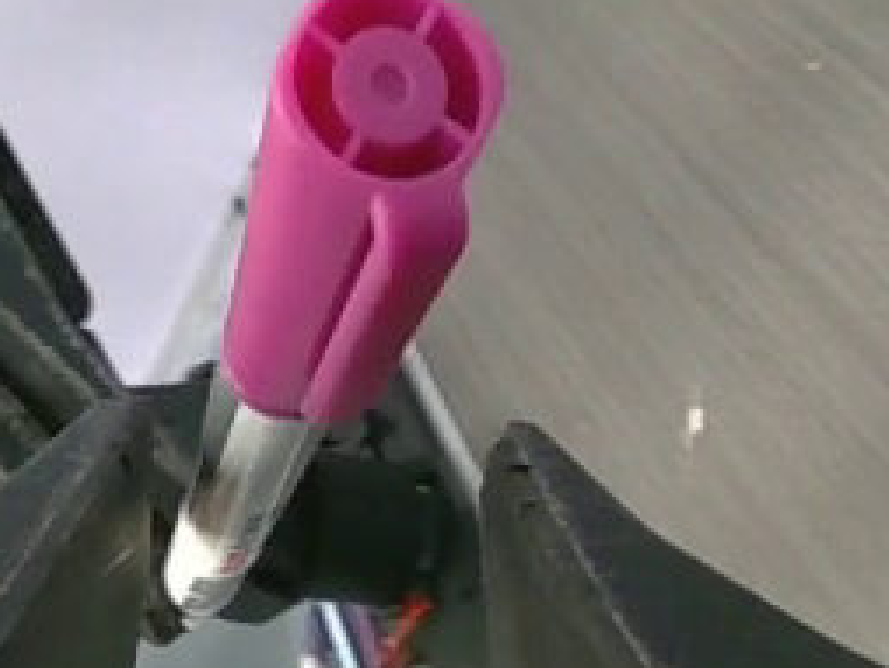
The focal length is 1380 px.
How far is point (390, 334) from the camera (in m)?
0.096
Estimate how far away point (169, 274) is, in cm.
86.2
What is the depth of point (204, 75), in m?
0.780
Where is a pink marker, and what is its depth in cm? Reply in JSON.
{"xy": [390, 75], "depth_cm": 8.1}
